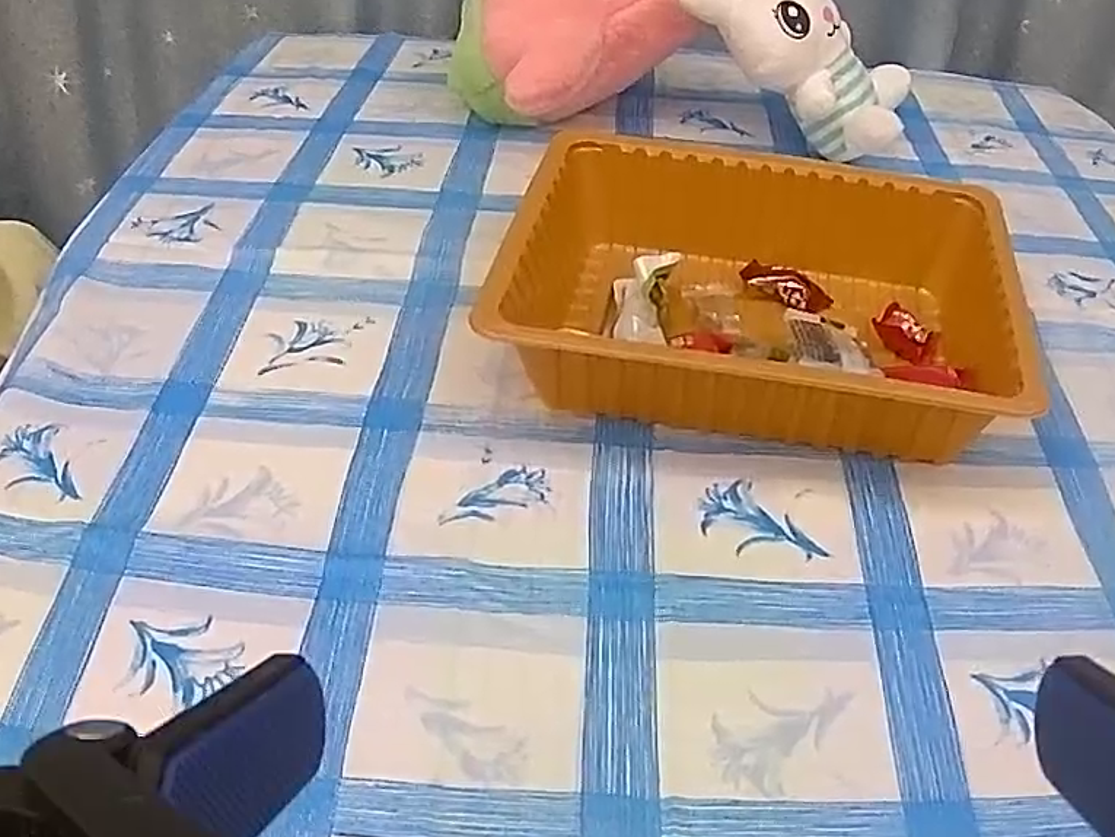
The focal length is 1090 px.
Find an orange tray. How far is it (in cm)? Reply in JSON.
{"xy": [926, 244], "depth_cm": 65.3}
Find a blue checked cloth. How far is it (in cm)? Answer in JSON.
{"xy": [650, 691], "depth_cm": 42.0}
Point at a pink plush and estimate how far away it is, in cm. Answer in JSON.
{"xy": [561, 26], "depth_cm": 74.2}
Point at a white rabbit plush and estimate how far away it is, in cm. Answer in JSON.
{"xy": [780, 21], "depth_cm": 73.8}
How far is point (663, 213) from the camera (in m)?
0.662
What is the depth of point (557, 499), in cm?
50.2
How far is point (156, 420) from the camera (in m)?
0.511
